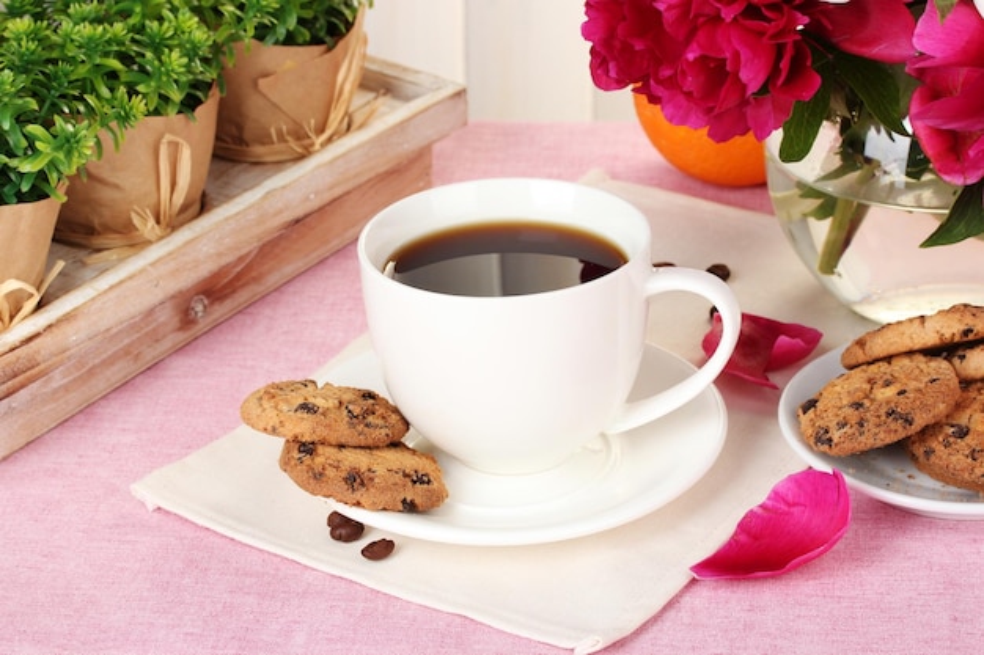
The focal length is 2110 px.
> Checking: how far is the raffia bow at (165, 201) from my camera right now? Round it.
~82 centimeters
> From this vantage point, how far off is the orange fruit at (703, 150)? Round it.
~93 centimeters
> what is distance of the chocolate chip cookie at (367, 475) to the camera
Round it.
~68 centimeters
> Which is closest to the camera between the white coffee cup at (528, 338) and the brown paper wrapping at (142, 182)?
the white coffee cup
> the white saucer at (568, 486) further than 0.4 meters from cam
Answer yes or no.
yes
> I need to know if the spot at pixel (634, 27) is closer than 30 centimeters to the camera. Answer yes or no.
no
